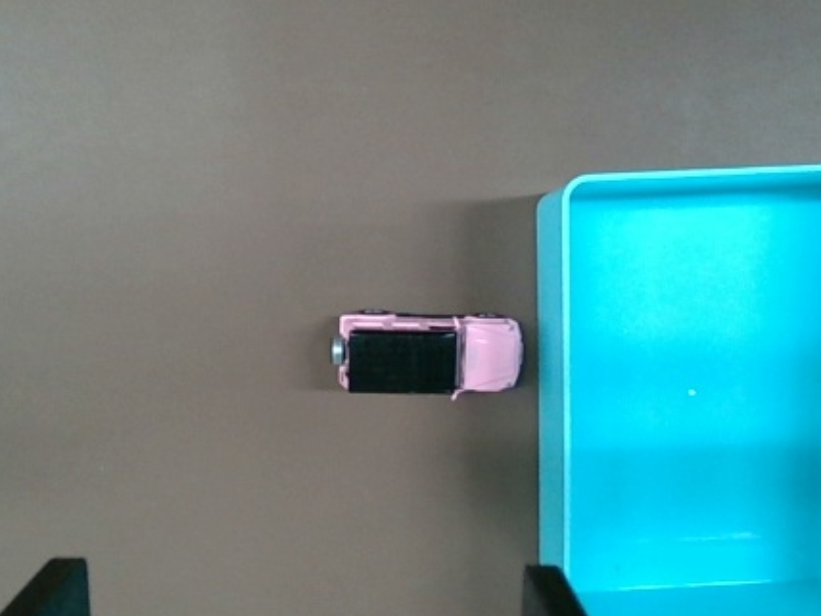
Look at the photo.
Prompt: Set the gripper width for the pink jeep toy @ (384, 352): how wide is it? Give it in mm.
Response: 52

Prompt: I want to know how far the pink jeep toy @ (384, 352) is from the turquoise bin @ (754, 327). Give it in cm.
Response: 27.6

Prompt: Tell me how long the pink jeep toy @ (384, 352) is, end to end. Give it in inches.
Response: 5.0

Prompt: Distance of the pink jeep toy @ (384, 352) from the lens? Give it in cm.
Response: 48.5

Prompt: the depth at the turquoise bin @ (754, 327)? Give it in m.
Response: 0.536

